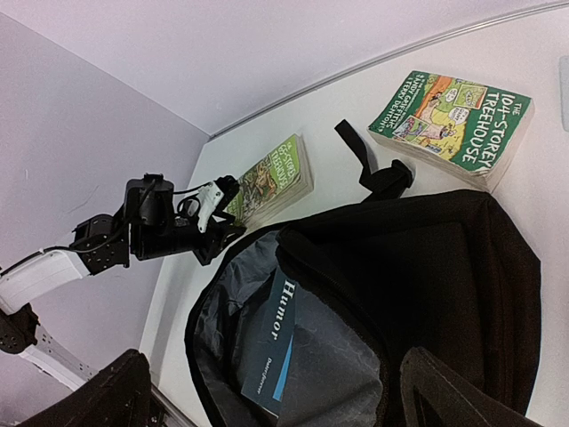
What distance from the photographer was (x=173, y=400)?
0.54 m

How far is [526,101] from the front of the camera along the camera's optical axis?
25.4cm

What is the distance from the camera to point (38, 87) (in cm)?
61.7

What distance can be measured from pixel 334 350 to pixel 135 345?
73.8 cm

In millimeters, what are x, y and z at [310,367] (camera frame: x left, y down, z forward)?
(-30, 141, 257)

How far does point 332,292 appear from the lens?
184 mm

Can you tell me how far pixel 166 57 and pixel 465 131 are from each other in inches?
27.14

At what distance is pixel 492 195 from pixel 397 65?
0.30 metres

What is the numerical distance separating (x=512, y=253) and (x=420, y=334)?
0.328ft

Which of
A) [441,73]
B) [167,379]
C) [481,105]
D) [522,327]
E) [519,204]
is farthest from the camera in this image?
[167,379]

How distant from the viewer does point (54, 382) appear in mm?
574

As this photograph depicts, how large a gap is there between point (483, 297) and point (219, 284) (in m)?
0.34

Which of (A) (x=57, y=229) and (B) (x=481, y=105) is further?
(A) (x=57, y=229)

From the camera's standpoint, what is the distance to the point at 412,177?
0.37 meters

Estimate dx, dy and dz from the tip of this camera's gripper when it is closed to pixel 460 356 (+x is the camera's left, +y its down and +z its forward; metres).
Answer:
(-0.135, 0.056, 0.092)

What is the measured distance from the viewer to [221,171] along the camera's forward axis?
77.5 centimetres

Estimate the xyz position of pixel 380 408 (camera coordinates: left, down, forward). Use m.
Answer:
(-0.060, 0.115, 0.149)

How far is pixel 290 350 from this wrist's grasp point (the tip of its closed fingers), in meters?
0.25

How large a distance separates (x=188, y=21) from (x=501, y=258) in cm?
68.2

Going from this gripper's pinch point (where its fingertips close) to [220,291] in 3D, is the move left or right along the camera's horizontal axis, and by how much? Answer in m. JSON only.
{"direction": "left", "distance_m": 0.088}

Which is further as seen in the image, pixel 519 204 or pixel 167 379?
pixel 167 379

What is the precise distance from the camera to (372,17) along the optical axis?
0.45 metres

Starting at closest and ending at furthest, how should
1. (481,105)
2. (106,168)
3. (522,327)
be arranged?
(522,327) → (481,105) → (106,168)

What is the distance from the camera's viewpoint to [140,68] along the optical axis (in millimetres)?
729

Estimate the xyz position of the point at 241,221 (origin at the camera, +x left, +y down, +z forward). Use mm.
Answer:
(68, 15, 567)

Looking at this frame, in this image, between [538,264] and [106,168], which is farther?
[106,168]

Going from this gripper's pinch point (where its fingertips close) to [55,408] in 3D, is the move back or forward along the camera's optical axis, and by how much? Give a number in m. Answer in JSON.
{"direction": "back", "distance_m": 0.046}
